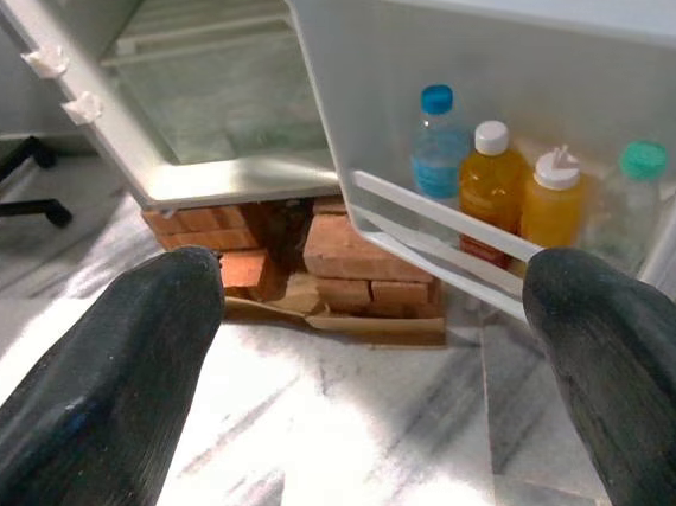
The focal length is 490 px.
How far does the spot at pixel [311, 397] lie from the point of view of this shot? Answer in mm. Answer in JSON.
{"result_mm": 854}

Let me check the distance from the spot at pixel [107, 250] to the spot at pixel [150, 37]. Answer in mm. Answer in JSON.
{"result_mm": 618}

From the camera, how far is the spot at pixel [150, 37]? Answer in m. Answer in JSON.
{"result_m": 0.729}

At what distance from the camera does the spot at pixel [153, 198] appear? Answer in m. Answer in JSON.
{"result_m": 0.874}

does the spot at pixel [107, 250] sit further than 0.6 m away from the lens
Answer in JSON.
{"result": true}

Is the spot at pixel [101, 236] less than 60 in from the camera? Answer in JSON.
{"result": true}

